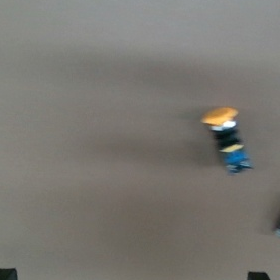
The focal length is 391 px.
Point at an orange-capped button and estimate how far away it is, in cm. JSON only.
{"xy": [225, 133], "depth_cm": 47.4}
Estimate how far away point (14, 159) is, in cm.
51.3
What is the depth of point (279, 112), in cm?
49.4
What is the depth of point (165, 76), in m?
0.480
